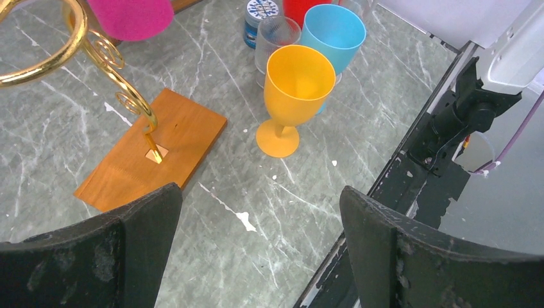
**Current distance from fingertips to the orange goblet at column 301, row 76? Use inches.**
10.6 in

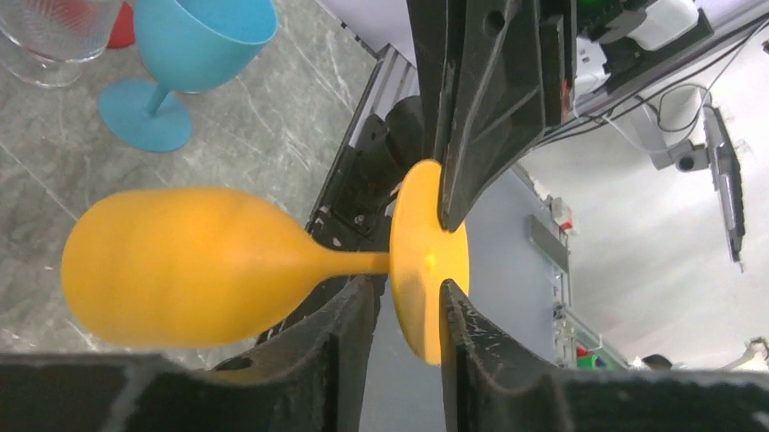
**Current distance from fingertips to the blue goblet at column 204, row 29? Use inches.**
9.3 in

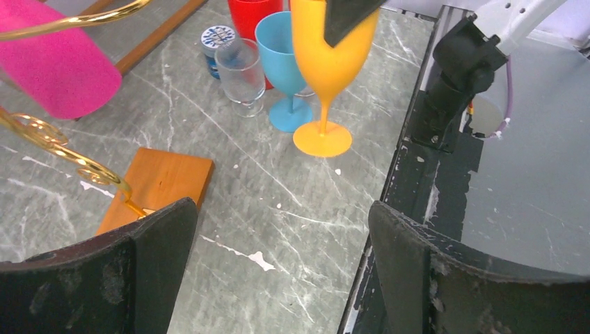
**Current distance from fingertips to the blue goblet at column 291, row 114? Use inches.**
14.9 in

